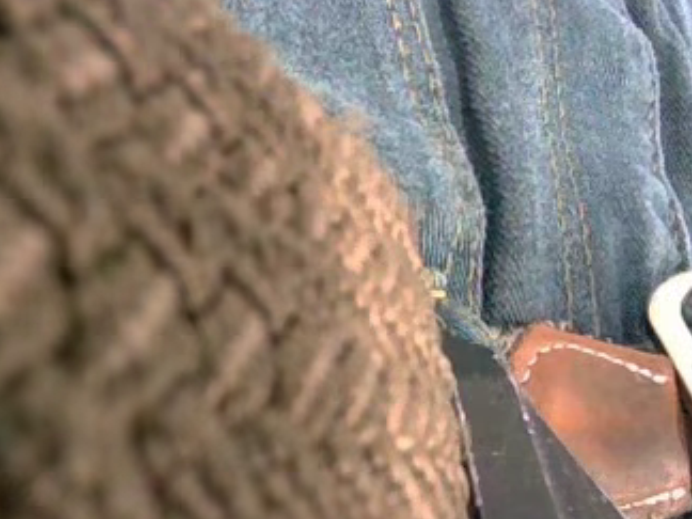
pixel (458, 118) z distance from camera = 15cm
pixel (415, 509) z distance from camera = 6cm
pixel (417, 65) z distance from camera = 14cm
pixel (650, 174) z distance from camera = 17cm
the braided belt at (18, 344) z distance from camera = 4cm
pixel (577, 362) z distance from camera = 12cm
